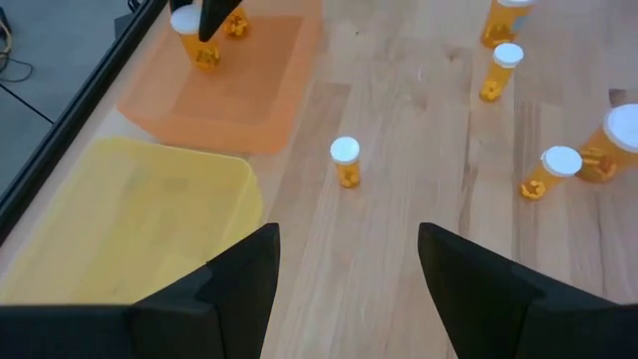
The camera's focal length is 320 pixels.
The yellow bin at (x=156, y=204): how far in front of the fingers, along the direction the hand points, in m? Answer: 0.235 metres
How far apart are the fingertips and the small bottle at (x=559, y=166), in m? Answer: 0.237 metres
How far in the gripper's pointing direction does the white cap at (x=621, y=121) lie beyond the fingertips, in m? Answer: 0.169 metres
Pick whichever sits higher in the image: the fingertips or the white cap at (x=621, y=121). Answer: The white cap at (x=621, y=121)
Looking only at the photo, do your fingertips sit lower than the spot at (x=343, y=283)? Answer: No
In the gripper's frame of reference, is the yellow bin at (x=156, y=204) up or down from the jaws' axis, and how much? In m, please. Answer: Down: 0.092 metres
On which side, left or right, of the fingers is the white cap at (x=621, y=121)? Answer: Right
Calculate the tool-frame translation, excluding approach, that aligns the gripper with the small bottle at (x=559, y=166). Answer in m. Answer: Right: 0.181 metres, down: 0.020 metres
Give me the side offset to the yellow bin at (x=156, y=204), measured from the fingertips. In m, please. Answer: Left: 0.198 metres
